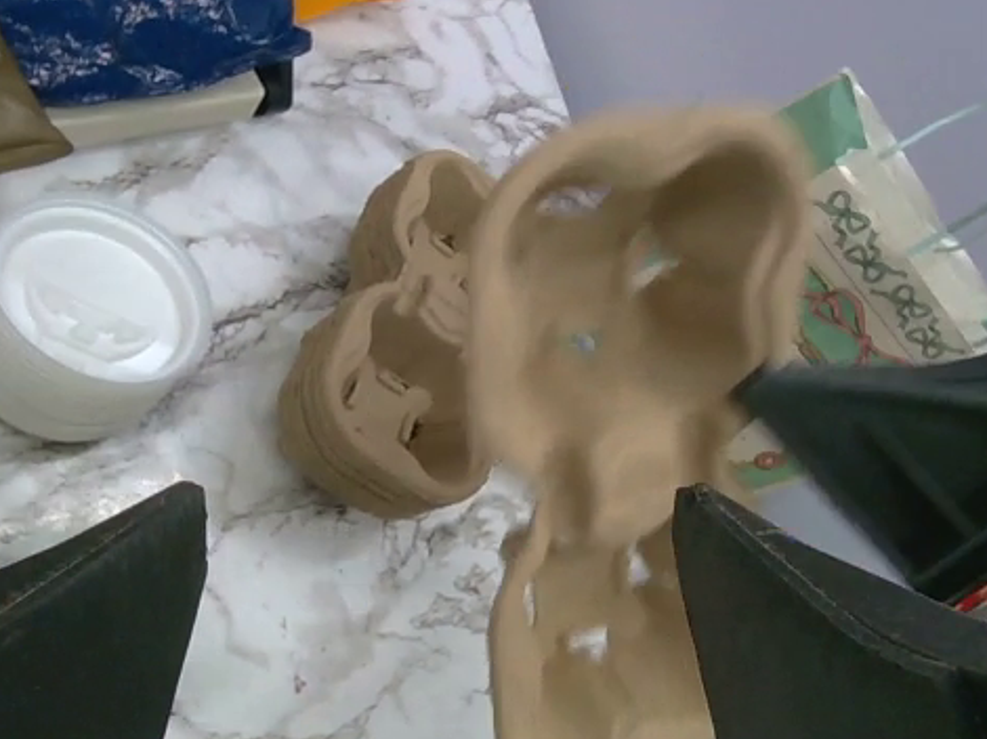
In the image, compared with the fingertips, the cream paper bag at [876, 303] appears higher.
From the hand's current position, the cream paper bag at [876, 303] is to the right.
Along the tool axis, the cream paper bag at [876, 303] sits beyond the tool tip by 238 mm.
